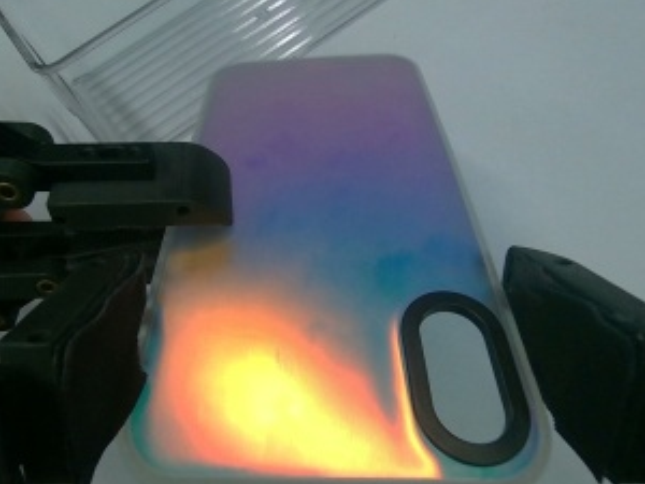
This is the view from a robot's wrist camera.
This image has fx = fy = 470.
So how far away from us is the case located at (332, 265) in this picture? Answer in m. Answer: 0.096
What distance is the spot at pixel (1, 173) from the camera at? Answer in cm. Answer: 9.1
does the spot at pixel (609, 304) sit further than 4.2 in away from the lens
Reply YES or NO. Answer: NO
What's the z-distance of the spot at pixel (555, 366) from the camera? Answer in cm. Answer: 8.2
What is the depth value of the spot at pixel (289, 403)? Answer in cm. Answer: 8.1
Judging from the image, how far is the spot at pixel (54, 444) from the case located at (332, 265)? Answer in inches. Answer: 2.2
